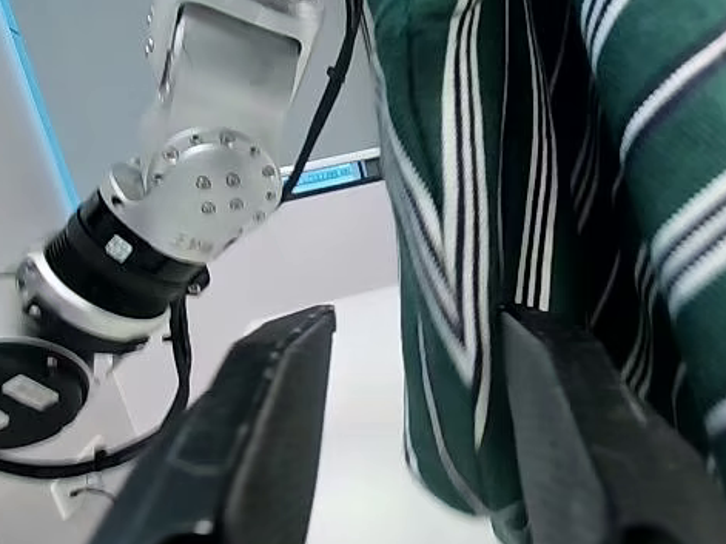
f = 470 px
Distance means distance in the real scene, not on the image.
- distance point x=248, y=37 to point x=566, y=218: 17.1cm
- point x=566, y=218 z-depth: 10.2cm
- point x=187, y=204 distance from lens: 22.9cm
- more remote of point x=248, y=37 and point x=255, y=492: Point x=248, y=37
- distance from camera to point x=168, y=242: 23.3cm
- direct distance point x=255, y=492–point x=168, y=242: 19.6cm
